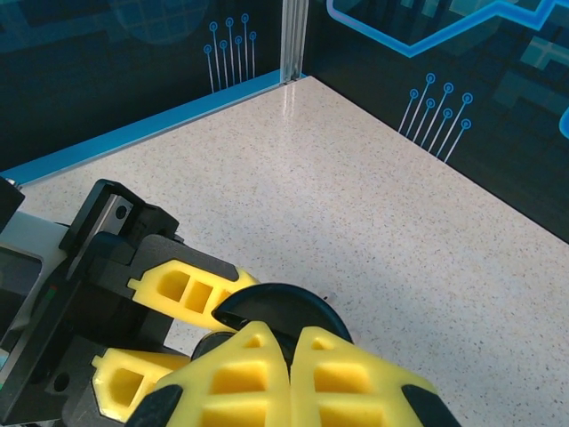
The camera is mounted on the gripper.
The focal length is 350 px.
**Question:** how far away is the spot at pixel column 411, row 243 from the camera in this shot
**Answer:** It's 0.528 m away.

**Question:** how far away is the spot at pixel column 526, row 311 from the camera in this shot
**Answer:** It's 0.467 m away.

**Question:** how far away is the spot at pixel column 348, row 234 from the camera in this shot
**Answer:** It's 0.532 m away.

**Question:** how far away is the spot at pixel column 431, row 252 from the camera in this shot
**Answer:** It's 0.520 m away.

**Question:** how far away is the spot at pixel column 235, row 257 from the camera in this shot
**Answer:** It's 0.494 m away.

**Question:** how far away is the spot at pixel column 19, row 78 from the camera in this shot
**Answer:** It's 0.525 m away.

